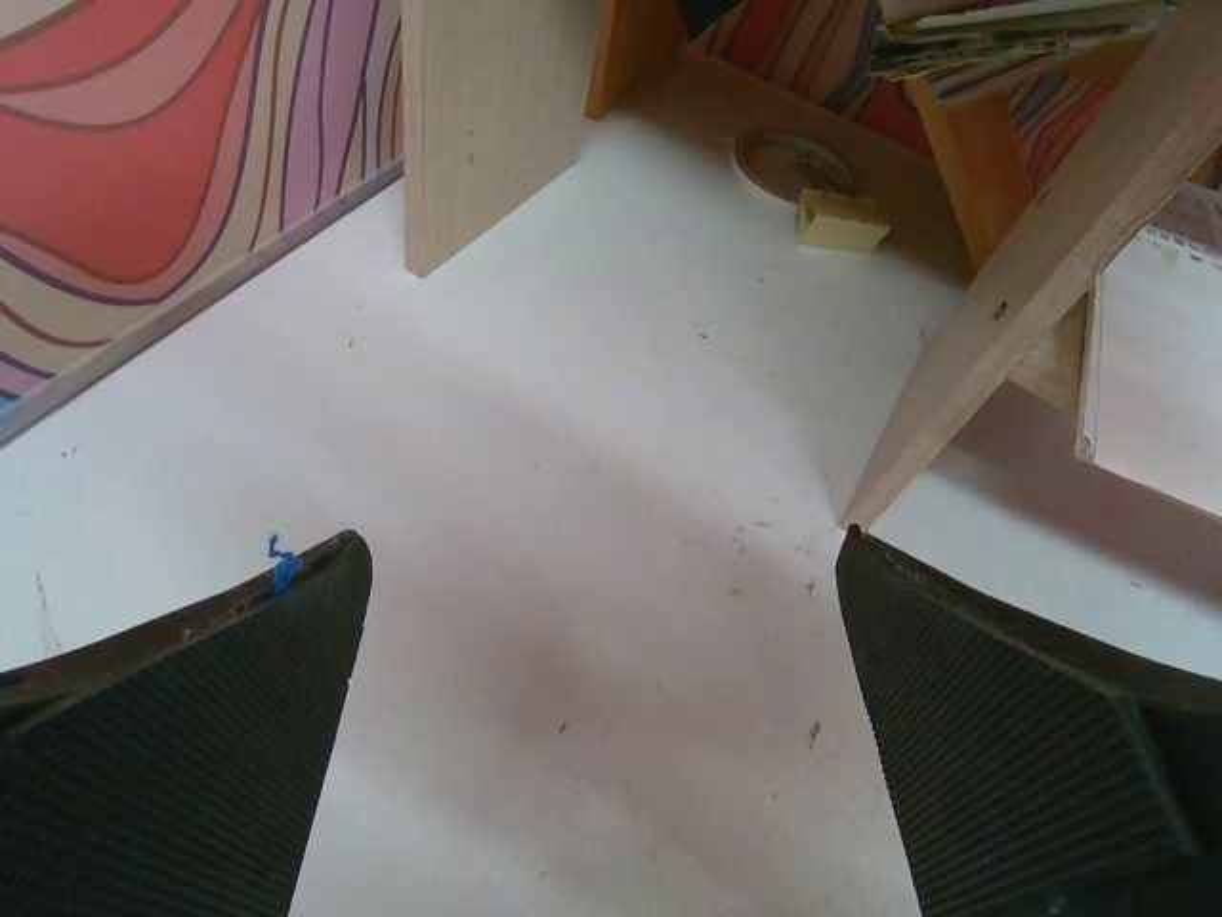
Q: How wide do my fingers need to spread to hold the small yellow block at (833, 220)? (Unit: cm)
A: Roughly 3.2 cm.
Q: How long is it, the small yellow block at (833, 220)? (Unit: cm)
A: Roughly 5.4 cm.
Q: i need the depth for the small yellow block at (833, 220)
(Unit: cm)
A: Around 45.8 cm.
